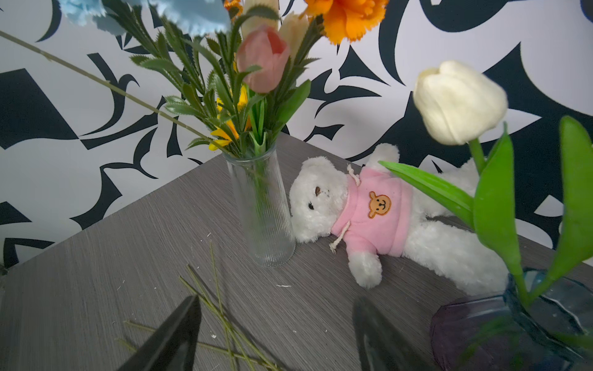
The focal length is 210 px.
Input: Starting from the current fingertip position, how should the arm move in the gripper frame to reach the pink tulip seen at (263,59)?
A: left: 1.6 cm, down: 9.7 cm, forward: 9.7 cm
B: left: 1.6 cm, up: 9.7 cm, forward: 9.7 cm
Output: B
